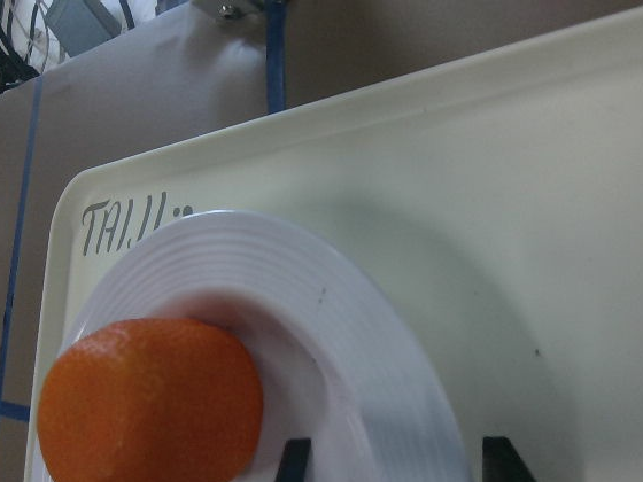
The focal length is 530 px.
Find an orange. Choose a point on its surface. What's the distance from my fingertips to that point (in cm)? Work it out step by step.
Where the fingertips would meet: pixel (396, 467), depth ≈ 16.0 cm
Orange: pixel (152, 402), depth ≈ 17.7 cm
Forward = object depth - fingertip depth = 17.7 - 16.0 = 1.7 cm
Right of the fingertips ≈ -8.0 cm
Down from the fingertips ≈ -1.5 cm
Distance = √(forward² + right² + down²) = √(1.7² + (-8.0)² + (-1.5)²) = 8.3 cm
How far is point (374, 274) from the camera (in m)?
0.209
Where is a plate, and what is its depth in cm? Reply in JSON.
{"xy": [350, 383], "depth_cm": 16.1}
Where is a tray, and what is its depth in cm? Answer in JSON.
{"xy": [524, 189], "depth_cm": 18.0}
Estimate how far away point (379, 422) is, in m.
0.149
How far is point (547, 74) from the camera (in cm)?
17.9
